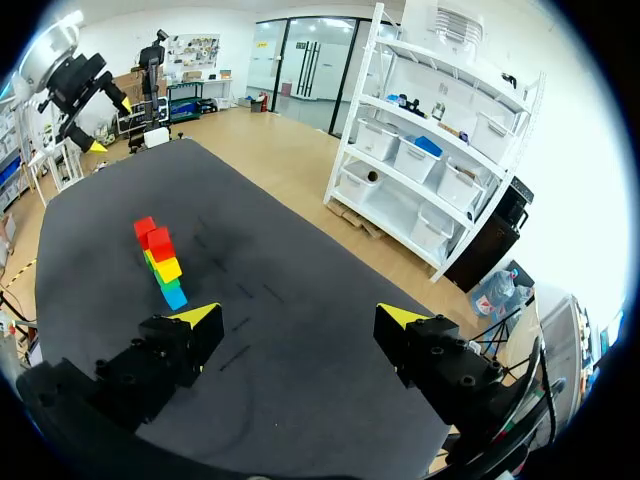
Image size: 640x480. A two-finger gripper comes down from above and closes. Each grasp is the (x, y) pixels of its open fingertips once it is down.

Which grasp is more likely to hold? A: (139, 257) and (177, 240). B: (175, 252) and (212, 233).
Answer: A

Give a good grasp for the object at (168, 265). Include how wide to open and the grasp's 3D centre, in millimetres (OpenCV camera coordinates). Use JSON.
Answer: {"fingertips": [[142, 260], [178, 240]], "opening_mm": 62, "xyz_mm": [-201, 23, 239]}

